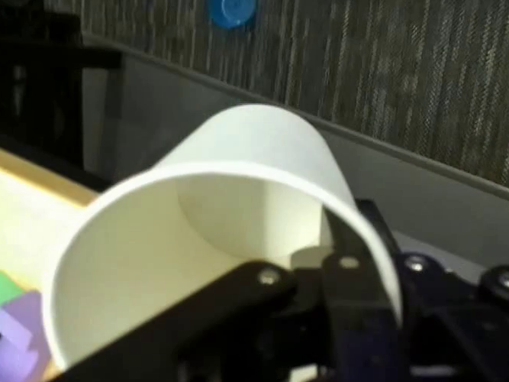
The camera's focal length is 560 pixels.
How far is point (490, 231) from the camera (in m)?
1.23
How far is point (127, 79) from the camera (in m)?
1.52
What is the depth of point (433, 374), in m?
0.10
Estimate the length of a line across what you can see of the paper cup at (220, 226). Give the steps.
Actual span ≈ 7.1 cm
Opposite edges: (62, 251), (355, 206)
Apparent span = √((355 - 62)² + (251 - 206)²) = 296 px
